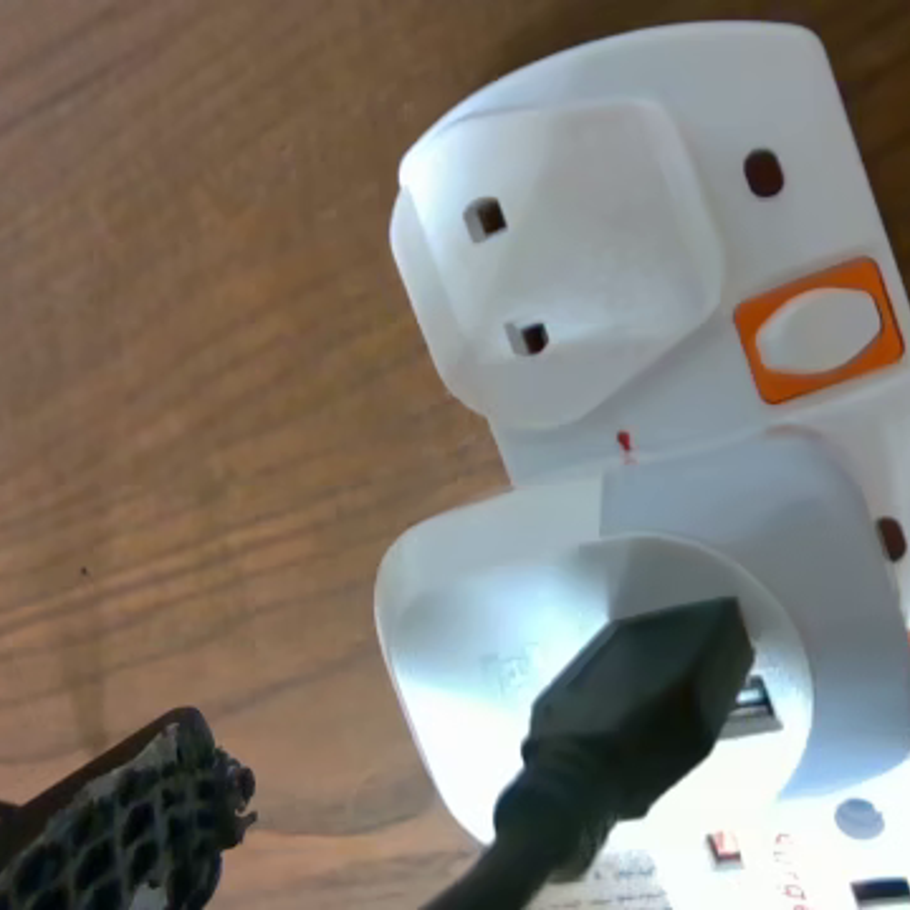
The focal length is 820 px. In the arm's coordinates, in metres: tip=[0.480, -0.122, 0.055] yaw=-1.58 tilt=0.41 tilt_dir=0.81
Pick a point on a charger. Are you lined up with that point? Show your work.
Charger: at (633, 711)
Spot straight below the gripper: (676, 586)
Error right in the image ≈ 0.013 m, ignoring height (the point only appears left of the landing spot because of the viewpoint)
Error up in the image ≈ 0.018 m, ignoring height (the point only appears below the landing spot because of the viewpoint)
Image right, in the arm's axes = (cos(yaw), sin(yaw)) = (cos(-1.58), sin(-1.58)) = (-0.009, -1.000)
Image up, in the arm's axes = (-sin(yaw), cos(yaw)) = (1.000, -0.009)
Move = error right · image right + error up · image up = 0.013 · (-0.009, -1.000) + 0.018 · (1.000, -0.009) = (0.018, -0.013) m
Target = tip + move = (0.480, -0.122) + (0.018, -0.013) = (0.498, -0.135) m
Distance to move = √(0.018² + (-0.013)²) = 0.022 m
Lined up (within 0.02 m)? 0.022 ≥ 0.02, so no
